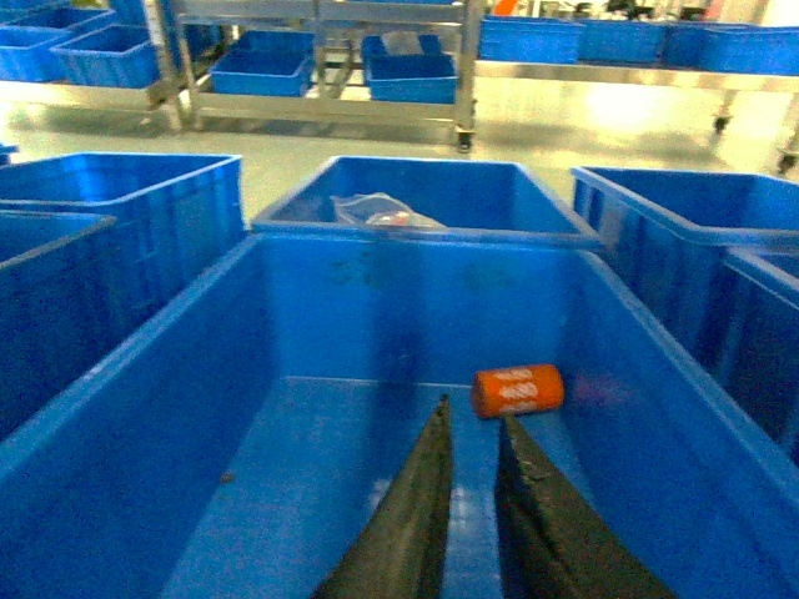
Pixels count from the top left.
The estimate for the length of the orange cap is 9 centimeters.
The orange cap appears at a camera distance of 47 centimeters.
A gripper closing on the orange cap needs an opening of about 5 centimeters.
